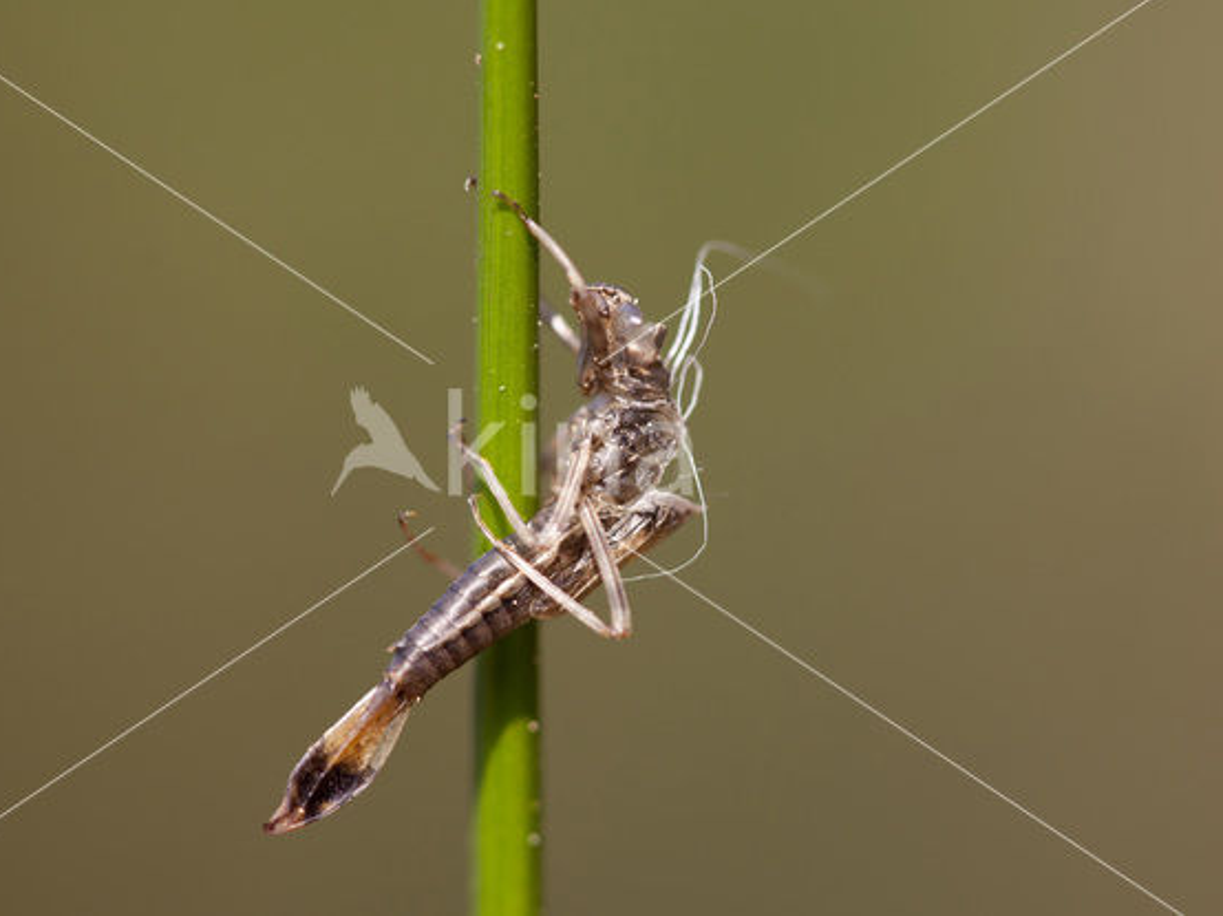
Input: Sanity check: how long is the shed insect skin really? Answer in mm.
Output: At full length, the shed insect skin measures close to 21mm.
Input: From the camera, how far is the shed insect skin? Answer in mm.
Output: The estimated depth of the shed insect skin from the camera is 57mm.
